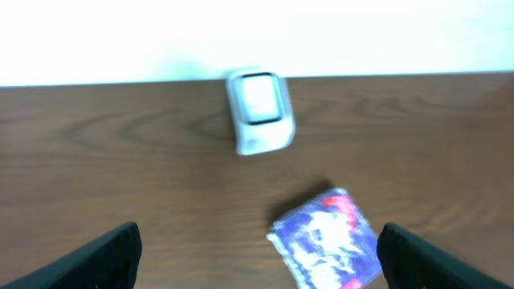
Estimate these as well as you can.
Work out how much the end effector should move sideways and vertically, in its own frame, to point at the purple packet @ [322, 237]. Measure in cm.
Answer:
Go 8.5cm to the right and 19.6cm down.
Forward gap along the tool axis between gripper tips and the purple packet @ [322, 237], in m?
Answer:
0.192m ahead.
